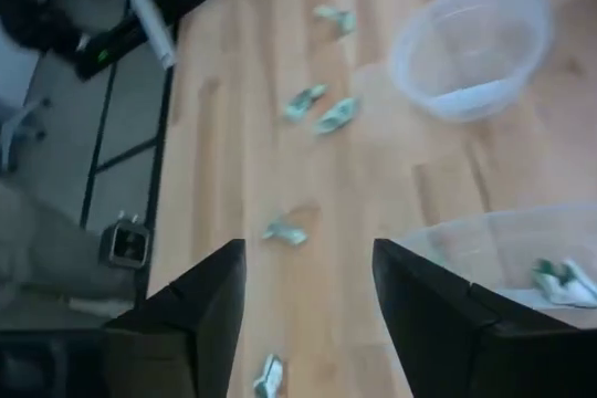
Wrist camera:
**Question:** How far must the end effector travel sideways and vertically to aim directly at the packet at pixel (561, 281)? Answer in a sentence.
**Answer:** Correction is 15.3 cm to the right and 6.3 cm down.

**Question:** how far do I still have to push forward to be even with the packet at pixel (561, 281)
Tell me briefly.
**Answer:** Roughly 8.4 cm ahead of the tips.

